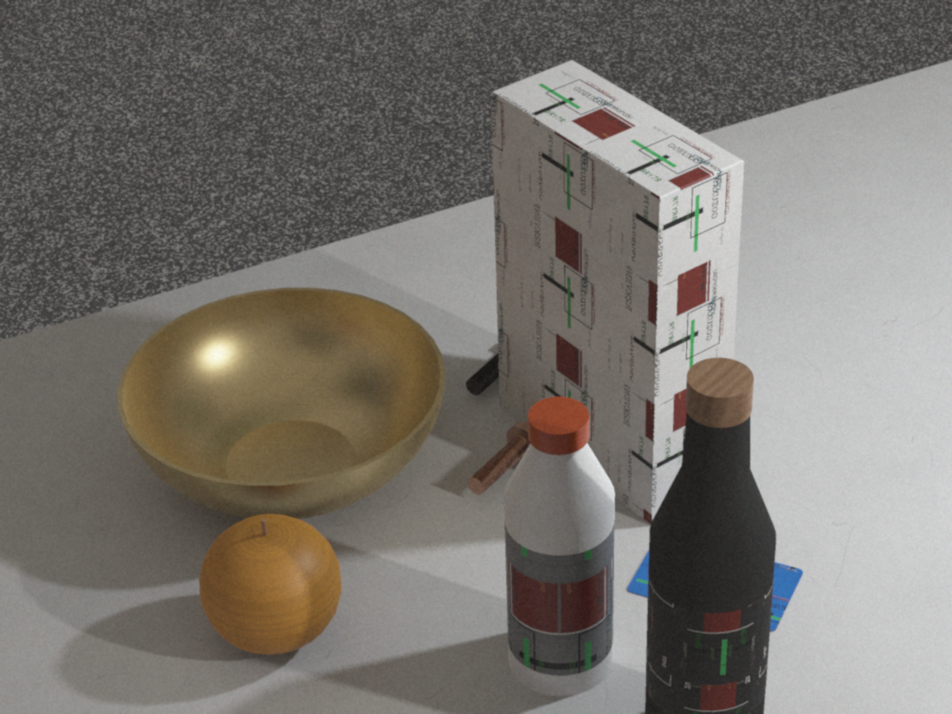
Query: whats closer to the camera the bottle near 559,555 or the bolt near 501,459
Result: The bottle.
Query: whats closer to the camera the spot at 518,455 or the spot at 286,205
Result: The spot at 518,455.
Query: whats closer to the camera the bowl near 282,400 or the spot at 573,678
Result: The spot at 573,678.
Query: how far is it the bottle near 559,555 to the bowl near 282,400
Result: 0.3 meters.
